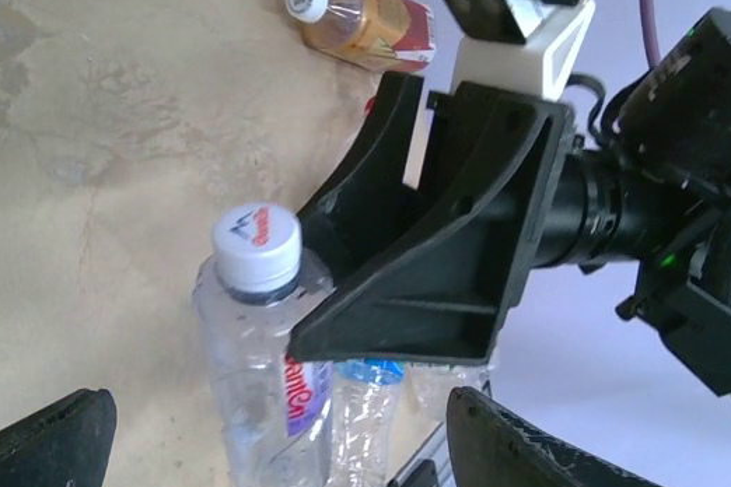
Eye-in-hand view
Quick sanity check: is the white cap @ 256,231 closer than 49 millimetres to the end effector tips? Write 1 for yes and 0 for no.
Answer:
0
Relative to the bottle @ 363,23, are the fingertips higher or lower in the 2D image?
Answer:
lower
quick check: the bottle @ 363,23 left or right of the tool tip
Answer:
right
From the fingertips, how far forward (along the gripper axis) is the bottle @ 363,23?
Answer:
16.7 inches
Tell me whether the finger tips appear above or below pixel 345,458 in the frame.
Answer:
above
